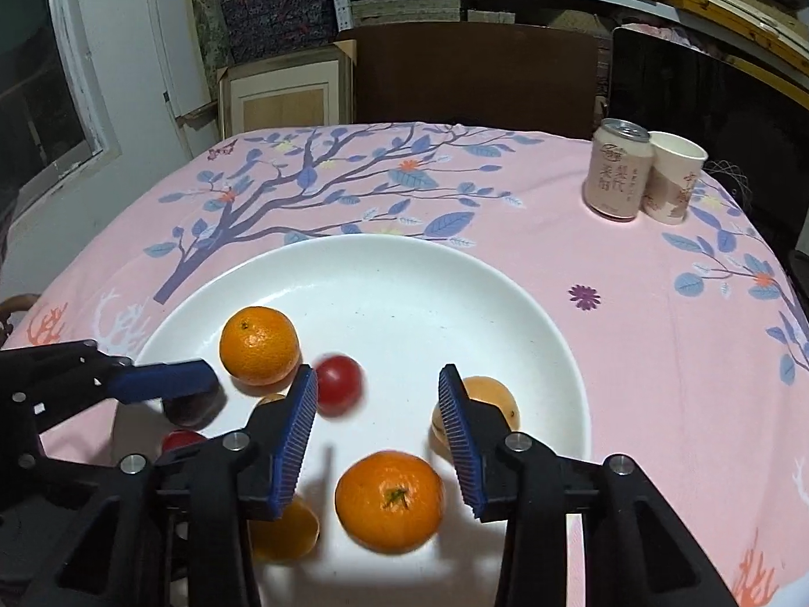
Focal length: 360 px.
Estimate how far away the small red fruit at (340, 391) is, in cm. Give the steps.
Actual size ≈ 3.3 cm
Endpoints: (336, 353), (343, 415)
Apparent size = √((343 − 336)² + (415 − 353)²) = 62 px
Distance from the camera = focal length × actual size / apparent size = 360 × 3.3 / 62 = 19.2 cm
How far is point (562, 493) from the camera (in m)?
0.058
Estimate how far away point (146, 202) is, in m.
0.438
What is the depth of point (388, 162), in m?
0.422
